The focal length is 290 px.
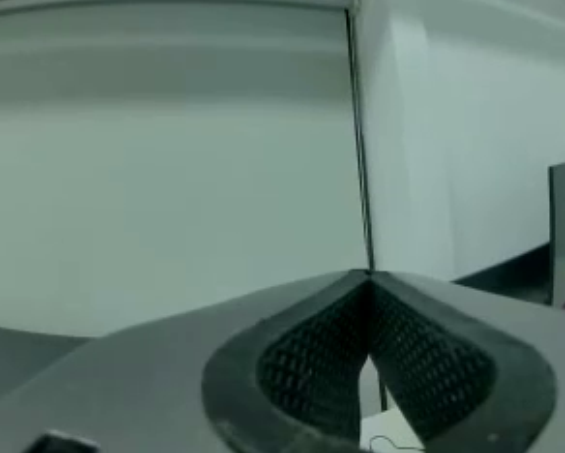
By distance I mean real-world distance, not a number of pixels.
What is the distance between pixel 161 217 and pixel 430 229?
610mm

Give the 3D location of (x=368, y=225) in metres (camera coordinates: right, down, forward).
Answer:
(0.228, 0.004, 0.778)

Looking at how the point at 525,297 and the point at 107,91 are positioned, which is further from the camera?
the point at 107,91

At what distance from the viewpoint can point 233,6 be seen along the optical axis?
2.131ft

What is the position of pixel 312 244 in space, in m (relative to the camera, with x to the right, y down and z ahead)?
(0.075, 0.048, 0.771)

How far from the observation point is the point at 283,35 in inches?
26.59

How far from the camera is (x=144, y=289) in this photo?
74.2 cm

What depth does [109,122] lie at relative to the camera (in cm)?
67.3

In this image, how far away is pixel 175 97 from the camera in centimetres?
67.8

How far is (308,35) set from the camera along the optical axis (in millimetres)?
682

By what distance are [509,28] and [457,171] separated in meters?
0.534

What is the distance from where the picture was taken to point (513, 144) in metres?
0.599

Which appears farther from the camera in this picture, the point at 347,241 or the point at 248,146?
the point at 347,241

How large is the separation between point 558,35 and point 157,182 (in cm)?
138.8

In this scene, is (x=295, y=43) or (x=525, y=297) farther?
(x=295, y=43)

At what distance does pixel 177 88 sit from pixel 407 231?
64.0 centimetres

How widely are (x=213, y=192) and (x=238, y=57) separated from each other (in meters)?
0.347

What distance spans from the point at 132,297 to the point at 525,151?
109.2 cm

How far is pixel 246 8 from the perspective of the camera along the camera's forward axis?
65.3 cm

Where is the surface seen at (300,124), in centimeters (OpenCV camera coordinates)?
(4.0, -25.6, 72.1)

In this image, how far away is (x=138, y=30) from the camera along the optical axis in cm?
63.9
